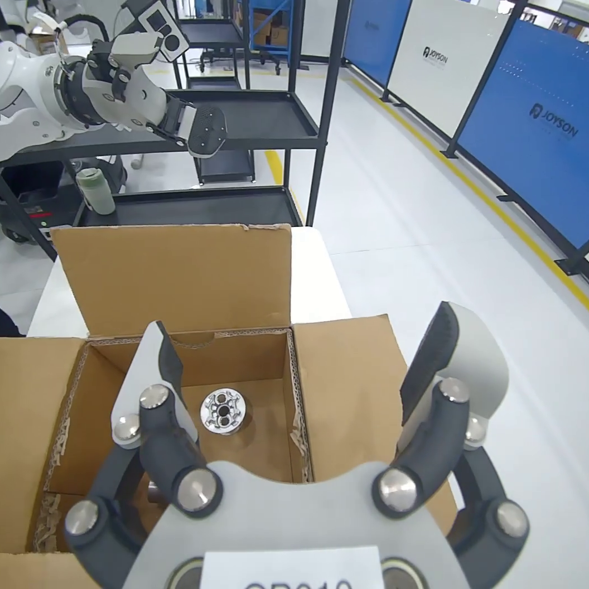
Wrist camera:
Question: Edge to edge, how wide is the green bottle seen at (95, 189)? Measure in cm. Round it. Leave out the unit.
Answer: 9

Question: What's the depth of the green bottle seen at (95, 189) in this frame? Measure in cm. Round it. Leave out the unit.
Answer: 86

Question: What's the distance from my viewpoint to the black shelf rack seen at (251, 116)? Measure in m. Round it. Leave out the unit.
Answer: 0.74

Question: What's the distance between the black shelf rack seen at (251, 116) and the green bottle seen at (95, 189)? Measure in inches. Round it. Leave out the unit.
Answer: 23

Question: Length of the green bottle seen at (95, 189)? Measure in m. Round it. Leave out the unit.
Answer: 0.16

